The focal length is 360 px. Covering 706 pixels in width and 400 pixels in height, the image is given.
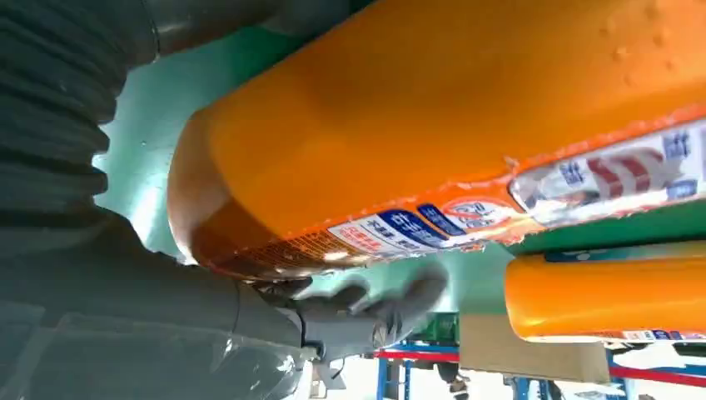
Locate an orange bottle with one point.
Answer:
(433,125)

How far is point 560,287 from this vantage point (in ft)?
0.925

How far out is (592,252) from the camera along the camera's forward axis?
0.932 ft

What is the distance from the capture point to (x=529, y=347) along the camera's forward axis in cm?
61.1
